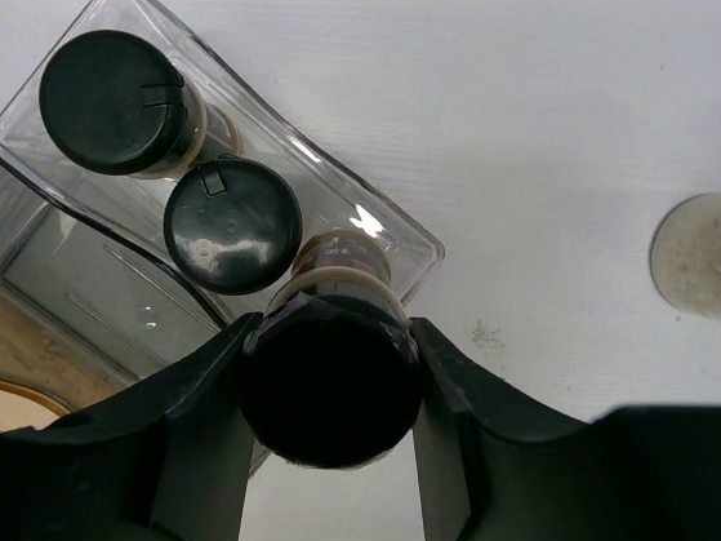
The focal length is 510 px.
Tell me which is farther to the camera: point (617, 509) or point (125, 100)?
point (125, 100)

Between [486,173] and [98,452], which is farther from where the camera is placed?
[486,173]

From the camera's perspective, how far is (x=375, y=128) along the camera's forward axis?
0.251m

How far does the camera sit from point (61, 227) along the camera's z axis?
0.244m

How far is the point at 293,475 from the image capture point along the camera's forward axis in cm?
27.3

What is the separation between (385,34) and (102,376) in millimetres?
219

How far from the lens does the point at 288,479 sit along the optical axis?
0.896 feet

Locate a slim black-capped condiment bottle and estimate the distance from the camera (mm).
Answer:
[326, 368], 111 mm

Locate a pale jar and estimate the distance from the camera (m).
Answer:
(716, 260), 0.250 m

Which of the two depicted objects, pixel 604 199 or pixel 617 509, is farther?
pixel 604 199

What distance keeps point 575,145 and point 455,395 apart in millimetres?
214

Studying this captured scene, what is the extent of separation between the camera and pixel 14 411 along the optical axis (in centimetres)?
21.7

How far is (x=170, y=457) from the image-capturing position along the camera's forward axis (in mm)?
73

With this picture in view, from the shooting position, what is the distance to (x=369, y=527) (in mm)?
279

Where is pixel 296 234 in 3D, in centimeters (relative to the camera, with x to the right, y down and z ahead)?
(-1.9, -1.1, 14.9)

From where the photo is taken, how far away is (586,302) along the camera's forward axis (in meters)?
0.269

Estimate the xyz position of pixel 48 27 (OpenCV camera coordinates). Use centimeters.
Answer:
(-14.9, -11.6, 23.6)

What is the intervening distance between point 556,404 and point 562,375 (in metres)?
0.017

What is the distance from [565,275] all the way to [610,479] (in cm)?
24.8

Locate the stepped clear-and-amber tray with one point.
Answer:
[103,279]
